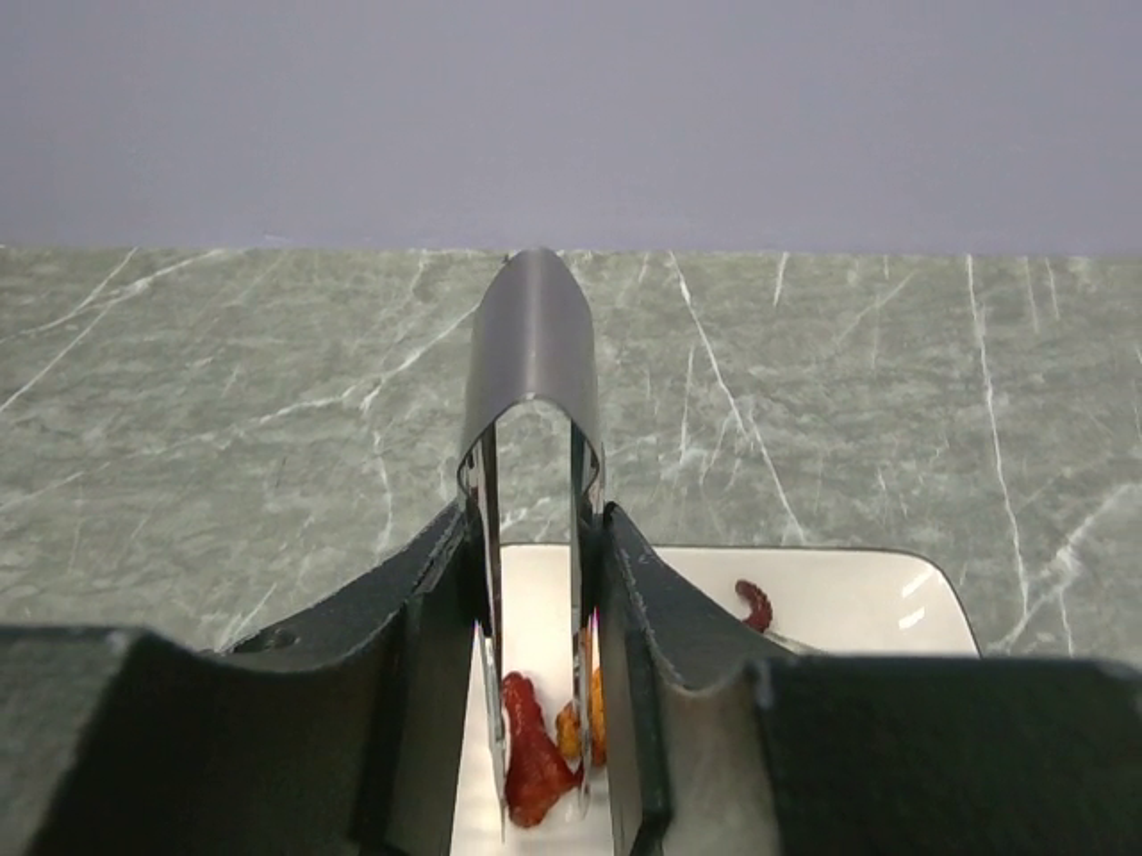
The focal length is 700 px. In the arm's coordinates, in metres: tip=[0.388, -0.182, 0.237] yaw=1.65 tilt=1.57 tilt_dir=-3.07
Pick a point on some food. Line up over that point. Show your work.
Food: pixel (541, 776)
Spot straight below the gripper: (532, 756)
Error right in the image ≈ 0.004 m
Error up in the image ≈ -0.007 m
Image right, in the arm's axes = (cos(yaw), sin(yaw)) = (cos(1.65), sin(1.65)) = (-0.079, 0.997)
Image up, in the arm's axes = (-sin(yaw), cos(yaw)) = (-0.997, -0.079)
Move = error right × image right + error up × image up = 0.004 × (-0.079, 0.997) + (-0.007) × (-0.997, -0.079) = (0.007, 0.005) m
Goal = tip + move = (0.388, -0.182) + (0.007, 0.005) = (0.395, -0.177) m
Distance to move = √(0.007² + 0.005²) = 0.009 m
Already lined up (within 0.02 m)? 0.009 < 0.02, so yes
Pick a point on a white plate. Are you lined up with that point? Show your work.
White plate: pixel (853, 601)
Spot straight below the gripper: (532, 756)
Error right in the image ≈ 0.162 m
Error up in the image ≈ 0.079 m
Image right, in the arm's axes = (cos(yaw), sin(yaw)) = (cos(1.65), sin(1.65)) = (-0.079, 0.997)
Image up, in the arm's axes = (-sin(yaw), cos(yaw)) = (-0.997, -0.079)
Move = error right × image right + error up × image up = 0.162 × (-0.079, 0.997) + 0.079 × (-0.997, -0.079) = (-0.092, 0.155) m
Goal = tip + move = (0.388, -0.182) + (-0.092, 0.155) = (0.296, -0.027) m
Distance to move = √((-0.092)² + 0.155²) = 0.180 m
Lined up (within 0.02 m)? 0.180 ≥ 0.02, so no
